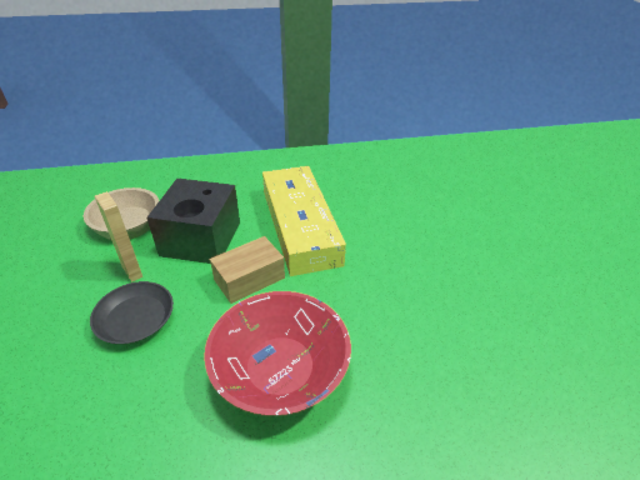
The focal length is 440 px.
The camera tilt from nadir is 48°.
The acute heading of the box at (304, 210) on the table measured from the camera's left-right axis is 75°.
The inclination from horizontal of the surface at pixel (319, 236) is 0°.
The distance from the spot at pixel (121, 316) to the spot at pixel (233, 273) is 4.2 inches.
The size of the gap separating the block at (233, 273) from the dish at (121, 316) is 1.7 inches.
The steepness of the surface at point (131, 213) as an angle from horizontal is 1°.
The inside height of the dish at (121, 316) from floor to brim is 0.4 inches.
